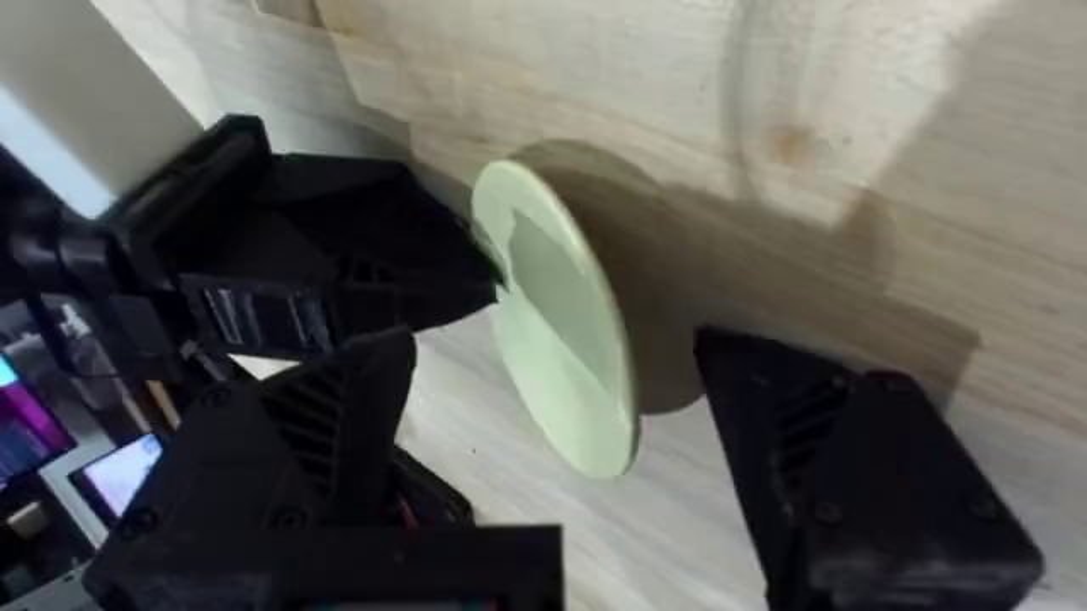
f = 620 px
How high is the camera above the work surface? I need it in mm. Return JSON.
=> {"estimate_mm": 151}
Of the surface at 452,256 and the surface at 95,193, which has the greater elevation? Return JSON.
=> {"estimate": "surface at 95,193"}
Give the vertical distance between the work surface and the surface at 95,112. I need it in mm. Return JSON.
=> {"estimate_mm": 89}
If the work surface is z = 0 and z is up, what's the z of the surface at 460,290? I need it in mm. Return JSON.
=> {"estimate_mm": 30}
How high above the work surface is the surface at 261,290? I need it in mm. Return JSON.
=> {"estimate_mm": 85}
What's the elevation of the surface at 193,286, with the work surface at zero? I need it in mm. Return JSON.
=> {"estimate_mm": 98}
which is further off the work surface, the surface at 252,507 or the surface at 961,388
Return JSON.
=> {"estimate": "surface at 252,507"}
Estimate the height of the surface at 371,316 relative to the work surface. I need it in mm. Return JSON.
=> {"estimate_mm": 61}
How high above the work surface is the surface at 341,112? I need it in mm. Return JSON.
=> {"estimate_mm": 0}
